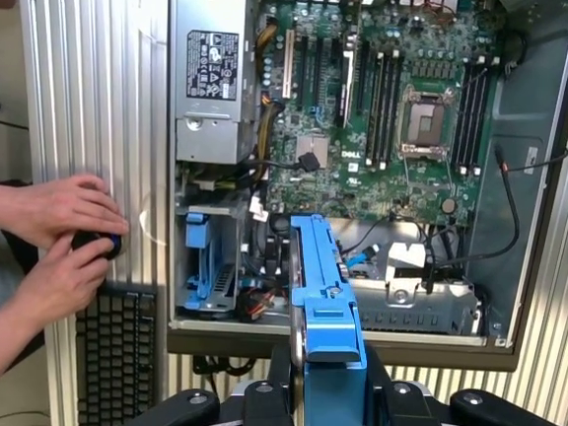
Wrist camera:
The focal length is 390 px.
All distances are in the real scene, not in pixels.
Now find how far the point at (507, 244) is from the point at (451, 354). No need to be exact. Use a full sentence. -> The 3D distance between the point at (451, 354) and the point at (507, 244) comes to 153 millimeters.
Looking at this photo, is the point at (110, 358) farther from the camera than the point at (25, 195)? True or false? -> True
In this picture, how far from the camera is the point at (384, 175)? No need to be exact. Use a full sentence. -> The camera is separated from the point at (384, 175) by 559 millimeters.
